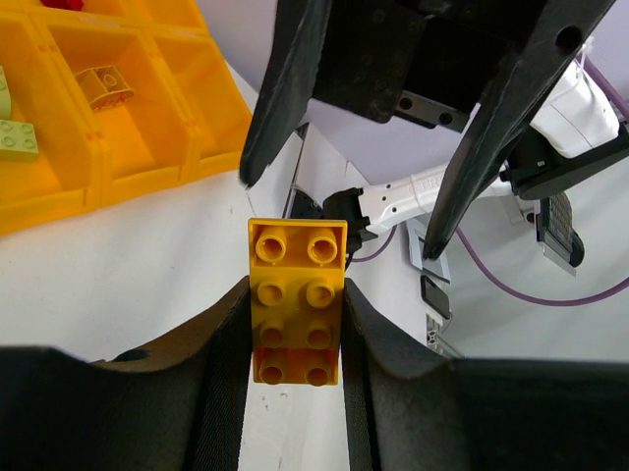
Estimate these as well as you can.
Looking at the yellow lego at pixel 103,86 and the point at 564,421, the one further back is the yellow lego at pixel 103,86.
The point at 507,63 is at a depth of 0.123 metres.
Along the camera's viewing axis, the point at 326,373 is 0.136 metres out.
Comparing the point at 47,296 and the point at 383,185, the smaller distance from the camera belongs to the point at 47,296.
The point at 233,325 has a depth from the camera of 0.102 metres.
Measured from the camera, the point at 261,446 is 0.477 metres away.
